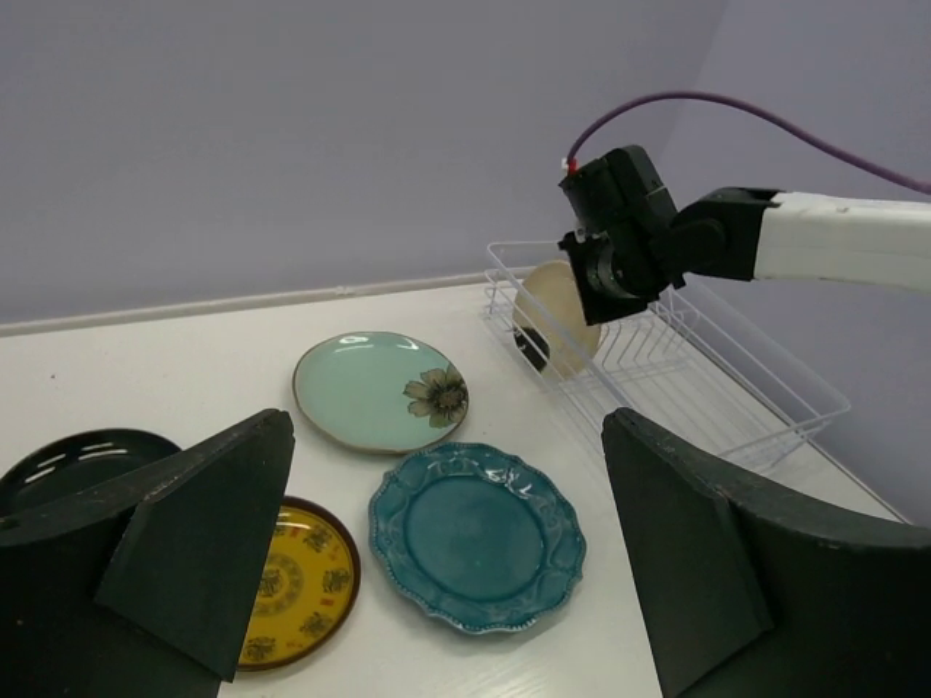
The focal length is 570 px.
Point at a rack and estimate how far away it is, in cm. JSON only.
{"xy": [671, 362], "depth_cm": 86.3}
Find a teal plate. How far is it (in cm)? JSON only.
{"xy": [476, 537], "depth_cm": 53.3}
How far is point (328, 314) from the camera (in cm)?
75.7
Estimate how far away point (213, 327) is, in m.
0.682
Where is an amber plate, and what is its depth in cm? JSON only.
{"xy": [309, 588], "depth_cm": 46.1}
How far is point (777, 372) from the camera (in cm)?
86.7
